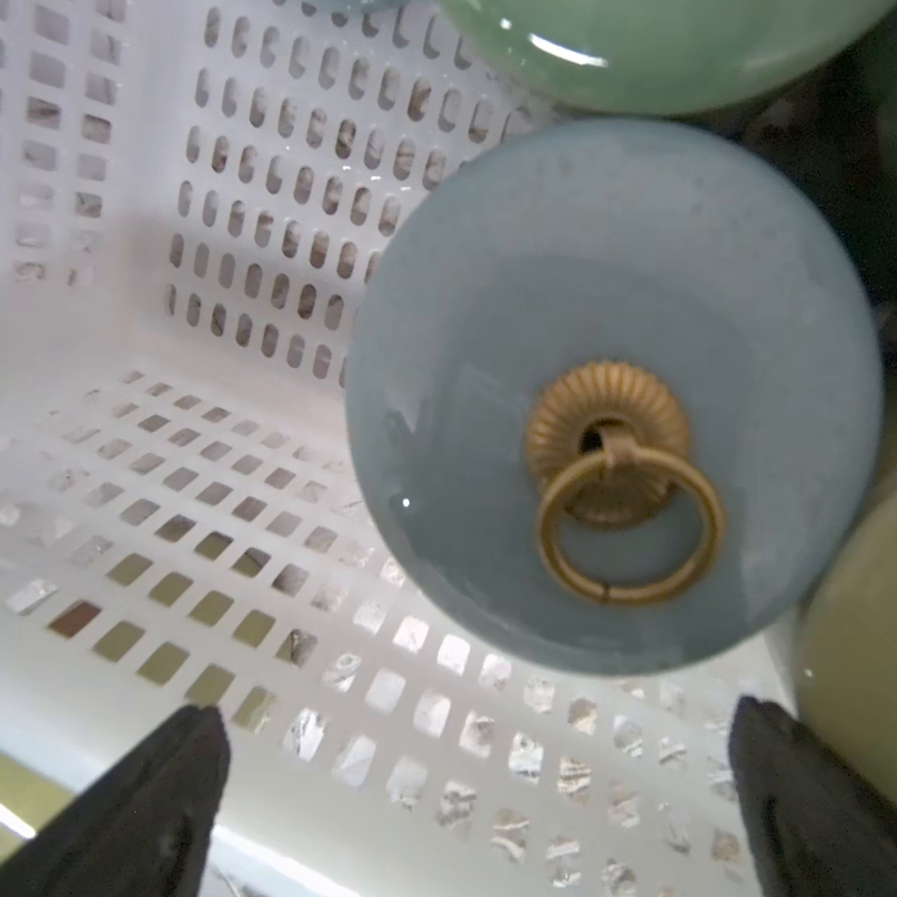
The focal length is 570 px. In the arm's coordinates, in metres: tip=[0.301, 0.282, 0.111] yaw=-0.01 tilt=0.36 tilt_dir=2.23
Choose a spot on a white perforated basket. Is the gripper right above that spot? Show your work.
White perforated basket: pixel (58, 172)
Spot straight below the gripper: (484, 733)
Error right in the image ≈ -0.134 m
Error up in the image ≈ 0.098 m
Image right, in the arm's axes = (cos(yaw), sin(yaw)) = (cos(-0.01), sin(-0.01)) = (1.000, -0.010)
Image up, in the arm's axes = (-sin(yaw), cos(yaw)) = (0.010, 1.000)
Move = error right · image right + error up · image up = -0.134 · (1.000, -0.010) + 0.098 · (0.010, 1.000) = (-0.133, 0.099) m
New position = tip + move = (0.301, 0.282) + (-0.133, 0.099) = (0.168, 0.381) m
Length of the move = √((-0.133)² + 0.099²) = 0.166 m
Lined up (within 0.02 m)? 0.166 ≥ 0.02, so no
